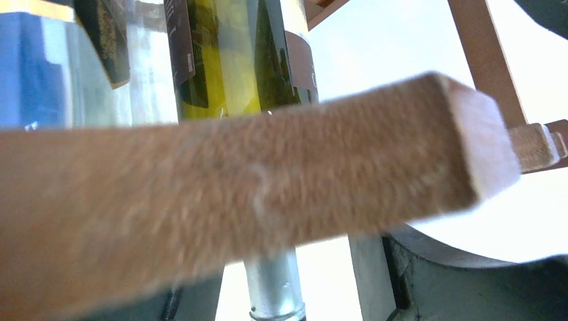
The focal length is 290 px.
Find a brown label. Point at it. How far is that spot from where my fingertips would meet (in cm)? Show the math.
Where the fingertips would meet: at (288, 198), depth ≈ 14.9 cm
Brown label: at (302, 71), depth ≈ 9.5 cm
Forward = object depth - fingertip depth = 9.5 - 14.9 = -5.4 cm
Right of the fingertips ≈ 0.4 cm
Down from the fingertips ≈ -4.8 cm
Total distance = sqrt(forward^2 + right^2 + down^2) = sqrt((-5.4)^2 + 0.4^2 + (-4.8)^2) = 7.2 cm
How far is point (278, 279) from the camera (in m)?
0.101
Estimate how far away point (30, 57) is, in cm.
6.3
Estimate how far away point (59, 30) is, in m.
0.068
